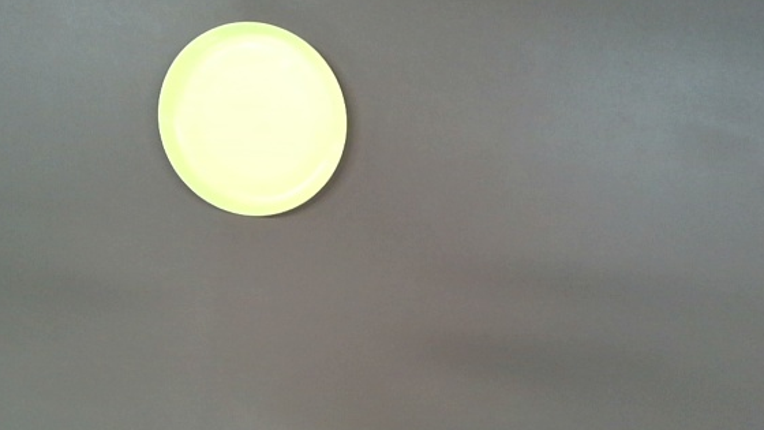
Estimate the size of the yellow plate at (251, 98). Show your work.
Real size ≈ 18.6 cm
Opposite edges: (252, 22), (252, 215)
Size in pixels = 215 - 22 = 193 px
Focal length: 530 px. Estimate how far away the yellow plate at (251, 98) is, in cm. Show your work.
Distance = focal length · real size / size in pixels = 530 · 18.6 / 193 = 51.1 cm
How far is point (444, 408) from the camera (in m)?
0.628
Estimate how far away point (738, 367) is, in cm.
62.2
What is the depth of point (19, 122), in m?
0.533
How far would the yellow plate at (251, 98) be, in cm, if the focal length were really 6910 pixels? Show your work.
Distance = focal length · real size / size in pixels = 6910 · 18.6 / 193 = 665.9 cm
